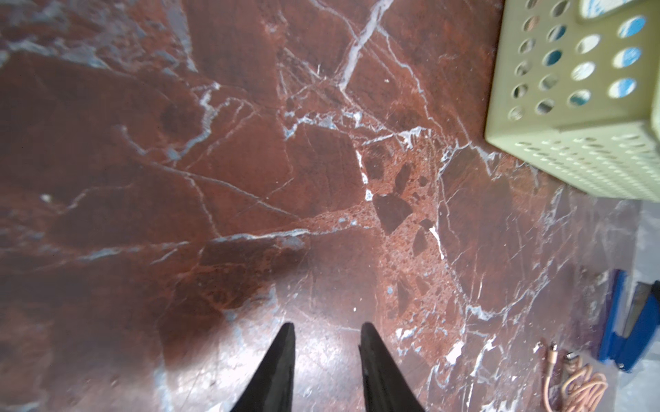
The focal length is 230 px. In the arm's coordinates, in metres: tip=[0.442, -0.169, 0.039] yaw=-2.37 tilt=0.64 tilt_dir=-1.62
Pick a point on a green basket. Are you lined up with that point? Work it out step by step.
Green basket: pixel (574, 110)
Where the gripper would land if lowered straight down: (301, 310)
Error right in the image ≈ 0.154 m
Error up in the image ≈ 0.101 m
Image right, in the arm's axes = (cos(yaw), sin(yaw)) = (cos(-2.37), sin(-2.37)) = (-0.717, -0.697)
Image up, in the arm's axes = (-sin(yaw), cos(yaw)) = (0.697, -0.717)
Move = error right × image right + error up × image up = 0.154 × (-0.717, -0.697) + 0.101 × (0.697, -0.717) = (-0.040, -0.180) m
Target = tip + move = (0.442, -0.169) + (-0.040, -0.180) = (0.402, -0.349) m
Distance to move = √((-0.040)² + (-0.180)²) = 0.184 m
Lined up (within 0.02 m)? 0.184 ≥ 0.02, so no
